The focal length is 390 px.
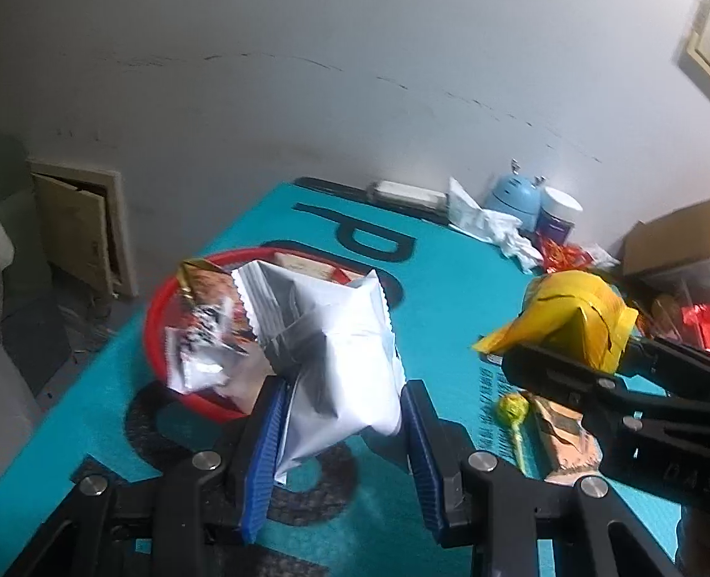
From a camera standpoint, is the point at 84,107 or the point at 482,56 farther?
the point at 84,107

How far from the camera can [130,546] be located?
0.181 feet

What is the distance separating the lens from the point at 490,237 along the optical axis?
54.8 cm

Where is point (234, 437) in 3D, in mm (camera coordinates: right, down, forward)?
(-29, 36, 83)

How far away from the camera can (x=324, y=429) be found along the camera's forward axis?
9.3 cm

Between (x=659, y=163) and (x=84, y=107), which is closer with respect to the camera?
(x=659, y=163)

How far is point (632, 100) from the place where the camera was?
458mm

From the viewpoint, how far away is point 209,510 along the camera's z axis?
0.200ft

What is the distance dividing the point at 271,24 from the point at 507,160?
45.1cm

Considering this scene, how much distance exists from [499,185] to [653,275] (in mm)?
321

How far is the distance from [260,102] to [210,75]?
112mm

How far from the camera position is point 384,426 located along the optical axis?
0.095 metres

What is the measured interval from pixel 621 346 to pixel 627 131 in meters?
0.565

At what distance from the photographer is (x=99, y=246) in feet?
2.641

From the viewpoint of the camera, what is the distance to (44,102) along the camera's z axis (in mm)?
640

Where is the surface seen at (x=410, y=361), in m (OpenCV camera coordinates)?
(0.050, 0.065, 0.339)

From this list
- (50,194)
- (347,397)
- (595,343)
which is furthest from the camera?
(50,194)

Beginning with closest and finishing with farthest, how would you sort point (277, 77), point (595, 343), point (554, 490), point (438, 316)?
point (554, 490), point (595, 343), point (438, 316), point (277, 77)

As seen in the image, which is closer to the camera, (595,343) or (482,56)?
(595,343)

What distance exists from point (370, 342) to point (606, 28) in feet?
2.146

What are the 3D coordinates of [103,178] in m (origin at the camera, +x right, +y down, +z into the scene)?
(-0.579, -0.257, 0.723)

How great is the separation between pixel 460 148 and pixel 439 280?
26.5cm

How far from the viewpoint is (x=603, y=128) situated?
19.70 inches
